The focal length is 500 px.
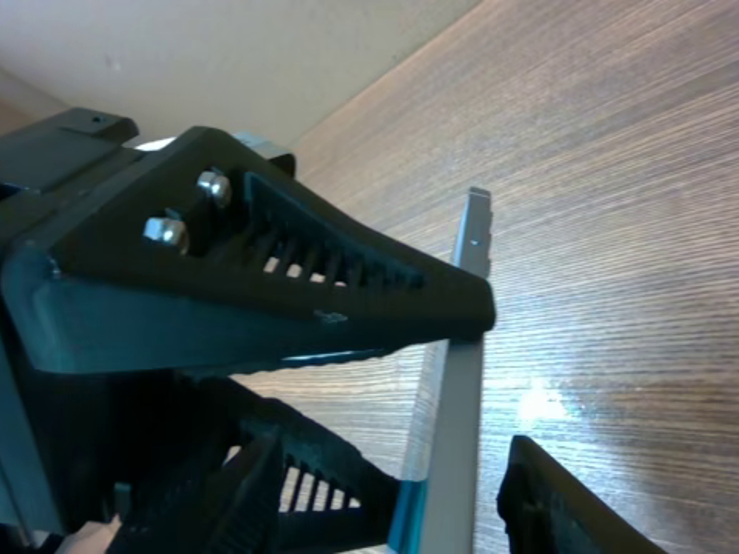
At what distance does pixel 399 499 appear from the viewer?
0.132 metres

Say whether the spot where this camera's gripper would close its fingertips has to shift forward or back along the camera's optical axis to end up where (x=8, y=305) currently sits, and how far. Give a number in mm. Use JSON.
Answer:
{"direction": "back", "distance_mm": 24}

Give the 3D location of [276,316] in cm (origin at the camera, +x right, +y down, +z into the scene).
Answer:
(-1.5, 0.6, 8.2)

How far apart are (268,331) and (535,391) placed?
0.183 metres

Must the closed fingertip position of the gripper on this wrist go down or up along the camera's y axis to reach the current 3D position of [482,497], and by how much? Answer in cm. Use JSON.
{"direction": "down", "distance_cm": 6.8}

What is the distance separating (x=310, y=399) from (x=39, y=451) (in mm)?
303

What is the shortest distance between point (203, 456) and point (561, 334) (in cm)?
17.0

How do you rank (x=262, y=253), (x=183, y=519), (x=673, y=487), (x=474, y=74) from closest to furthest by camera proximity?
(x=183, y=519)
(x=262, y=253)
(x=673, y=487)
(x=474, y=74)

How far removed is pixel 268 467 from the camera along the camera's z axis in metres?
0.086

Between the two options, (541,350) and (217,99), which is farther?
(217,99)

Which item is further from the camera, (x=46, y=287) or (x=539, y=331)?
(x=539, y=331)

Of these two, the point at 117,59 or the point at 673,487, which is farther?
the point at 117,59

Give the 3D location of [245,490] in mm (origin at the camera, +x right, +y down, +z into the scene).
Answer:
(-18, 31, 74)

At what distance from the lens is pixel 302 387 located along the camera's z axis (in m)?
0.405

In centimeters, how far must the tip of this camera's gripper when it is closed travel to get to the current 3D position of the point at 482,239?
6.5

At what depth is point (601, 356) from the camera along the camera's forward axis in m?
0.214

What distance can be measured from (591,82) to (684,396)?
202mm

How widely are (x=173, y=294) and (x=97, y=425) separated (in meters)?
0.055

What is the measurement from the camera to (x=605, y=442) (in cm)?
19.6

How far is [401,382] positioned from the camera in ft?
1.027

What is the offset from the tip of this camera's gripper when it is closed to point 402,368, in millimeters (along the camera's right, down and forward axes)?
(17, 24, 222)

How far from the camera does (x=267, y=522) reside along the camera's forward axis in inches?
3.38

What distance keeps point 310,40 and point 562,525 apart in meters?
0.592

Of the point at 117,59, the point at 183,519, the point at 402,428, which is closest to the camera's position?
the point at 183,519

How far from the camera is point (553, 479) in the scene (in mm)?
72

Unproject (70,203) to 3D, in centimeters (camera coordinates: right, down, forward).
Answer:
(-4.8, -1.2, 8.2)

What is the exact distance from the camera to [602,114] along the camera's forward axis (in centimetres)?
27.8
